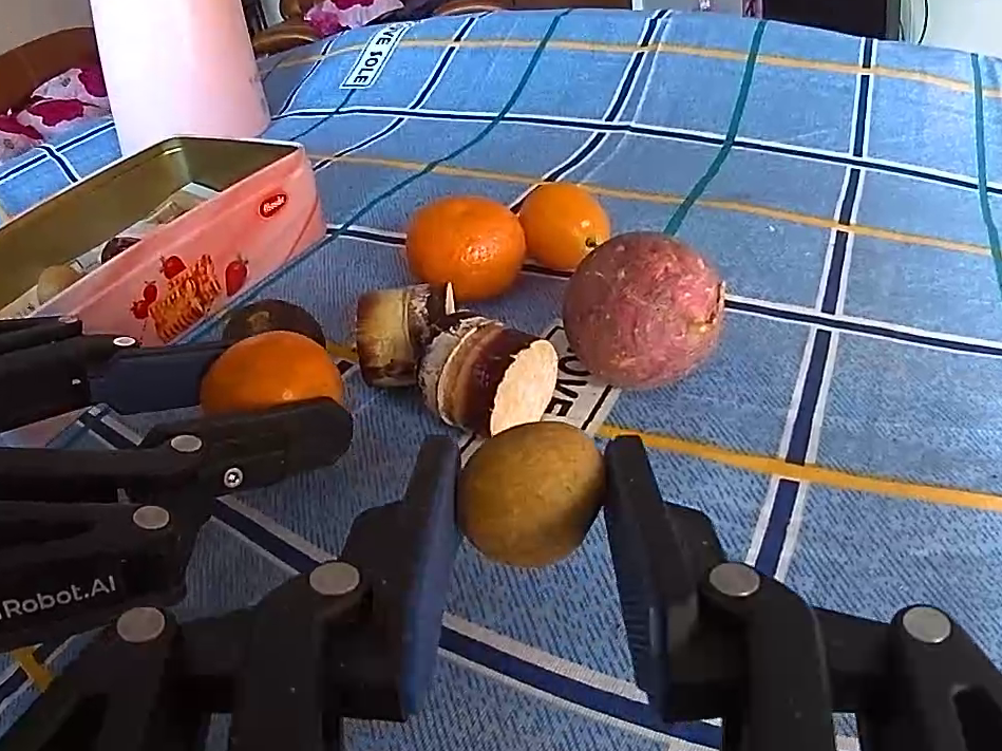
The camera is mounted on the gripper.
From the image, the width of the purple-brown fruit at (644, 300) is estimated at 47 millimeters.
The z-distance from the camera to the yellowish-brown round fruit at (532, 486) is 107 millimeters.
